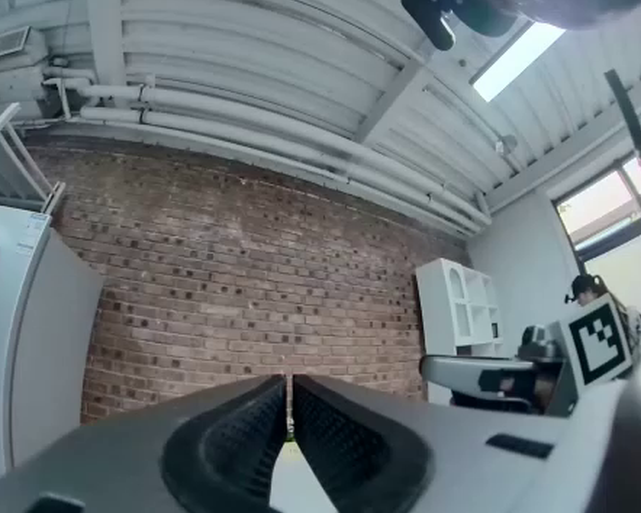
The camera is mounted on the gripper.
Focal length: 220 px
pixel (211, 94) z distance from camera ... 129.2 centimeters
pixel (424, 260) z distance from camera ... 206.3 centimeters
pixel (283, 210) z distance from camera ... 151.0 centimeters
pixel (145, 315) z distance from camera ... 85.4 centimeters
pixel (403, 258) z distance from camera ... 191.4 centimeters
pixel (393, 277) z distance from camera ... 176.0 centimeters
